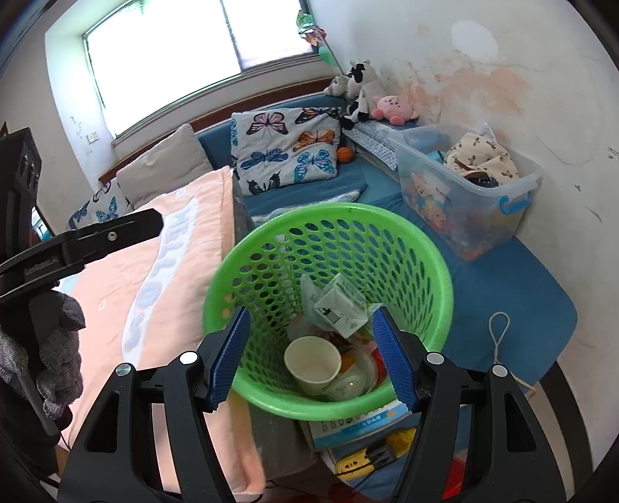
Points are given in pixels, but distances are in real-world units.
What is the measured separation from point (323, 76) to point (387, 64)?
97.5cm

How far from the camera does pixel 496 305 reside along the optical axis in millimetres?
426

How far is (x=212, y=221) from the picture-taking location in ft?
1.315

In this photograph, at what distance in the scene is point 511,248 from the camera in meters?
0.526

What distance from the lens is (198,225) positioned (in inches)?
15.95

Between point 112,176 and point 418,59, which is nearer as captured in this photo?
point 418,59

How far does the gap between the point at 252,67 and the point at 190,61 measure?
1.847 feet

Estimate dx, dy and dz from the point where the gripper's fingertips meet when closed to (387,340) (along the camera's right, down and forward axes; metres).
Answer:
(0.032, 0.003, -0.035)

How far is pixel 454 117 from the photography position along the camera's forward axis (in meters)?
0.672

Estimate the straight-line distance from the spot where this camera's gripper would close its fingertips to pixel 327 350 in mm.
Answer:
198

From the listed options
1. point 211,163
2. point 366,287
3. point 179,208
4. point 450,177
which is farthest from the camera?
point 211,163

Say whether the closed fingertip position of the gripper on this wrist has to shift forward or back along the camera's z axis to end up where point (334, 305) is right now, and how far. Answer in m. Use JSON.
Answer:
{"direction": "forward", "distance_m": 0.173}

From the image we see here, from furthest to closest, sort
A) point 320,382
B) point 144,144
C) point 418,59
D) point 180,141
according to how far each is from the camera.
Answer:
point 144,144
point 180,141
point 418,59
point 320,382

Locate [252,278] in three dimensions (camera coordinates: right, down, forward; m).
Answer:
(-0.083, 0.040, 0.323)

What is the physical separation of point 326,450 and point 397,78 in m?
1.358

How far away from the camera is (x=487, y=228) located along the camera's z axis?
0.479 metres

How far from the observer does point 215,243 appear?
34.8cm

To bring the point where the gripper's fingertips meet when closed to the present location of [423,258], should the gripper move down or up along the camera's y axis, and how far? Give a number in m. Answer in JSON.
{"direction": "up", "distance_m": 0.027}

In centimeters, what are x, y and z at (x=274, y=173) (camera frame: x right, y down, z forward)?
(-18.3, -37.0, 111.4)

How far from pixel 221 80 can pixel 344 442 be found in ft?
7.598

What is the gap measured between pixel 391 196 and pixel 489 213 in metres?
0.447

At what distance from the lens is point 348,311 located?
0.984 ft

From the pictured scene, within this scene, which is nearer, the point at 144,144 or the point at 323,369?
the point at 323,369

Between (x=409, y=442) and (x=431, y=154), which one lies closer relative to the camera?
(x=409, y=442)

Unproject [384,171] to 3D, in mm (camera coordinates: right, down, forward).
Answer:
(329, -353, 1008)

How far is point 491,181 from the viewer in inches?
17.07

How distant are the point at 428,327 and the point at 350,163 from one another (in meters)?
1.068
